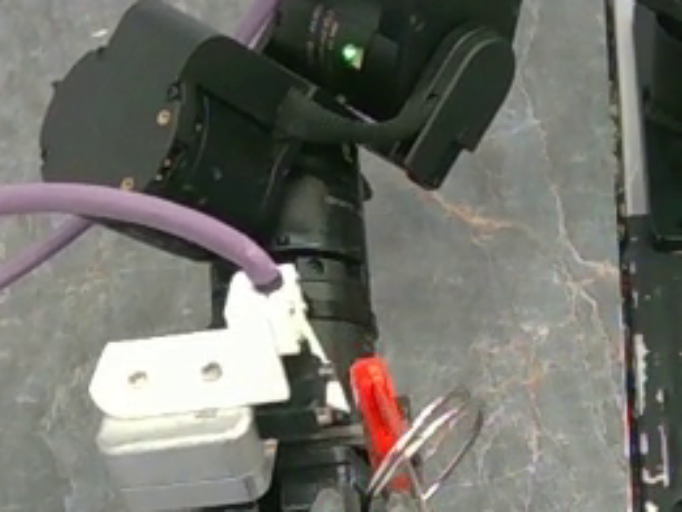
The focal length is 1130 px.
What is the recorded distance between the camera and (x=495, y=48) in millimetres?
385

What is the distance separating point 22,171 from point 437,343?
0.947ft

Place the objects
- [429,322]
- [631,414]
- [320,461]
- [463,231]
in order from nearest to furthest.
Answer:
[320,461]
[631,414]
[429,322]
[463,231]

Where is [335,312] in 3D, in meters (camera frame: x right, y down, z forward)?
(-0.001, 0.019, 0.372)

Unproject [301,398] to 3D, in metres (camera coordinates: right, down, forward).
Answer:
(-0.010, 0.038, 0.294)

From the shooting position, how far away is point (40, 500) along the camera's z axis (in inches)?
20.26

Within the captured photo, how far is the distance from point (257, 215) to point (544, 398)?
0.204m

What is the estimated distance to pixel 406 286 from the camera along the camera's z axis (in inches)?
22.45

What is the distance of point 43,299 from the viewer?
606mm

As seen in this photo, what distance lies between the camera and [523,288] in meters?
0.556

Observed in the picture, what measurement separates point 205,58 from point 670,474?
27.0 centimetres

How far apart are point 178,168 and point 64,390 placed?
26.2 centimetres

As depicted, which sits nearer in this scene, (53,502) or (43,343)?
(53,502)

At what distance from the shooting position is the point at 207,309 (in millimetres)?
580

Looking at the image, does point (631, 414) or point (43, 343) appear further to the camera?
point (43, 343)

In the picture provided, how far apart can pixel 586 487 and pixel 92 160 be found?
255mm

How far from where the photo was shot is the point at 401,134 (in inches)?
15.01

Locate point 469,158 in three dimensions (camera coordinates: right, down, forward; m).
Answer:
(0.071, -0.052, 0.627)

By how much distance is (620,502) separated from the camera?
0.464 m

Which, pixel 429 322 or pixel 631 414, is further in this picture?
pixel 429 322

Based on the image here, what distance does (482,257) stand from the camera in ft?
1.887

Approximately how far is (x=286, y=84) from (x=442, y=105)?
0.055 m

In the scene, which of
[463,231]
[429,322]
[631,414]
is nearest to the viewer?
[631,414]
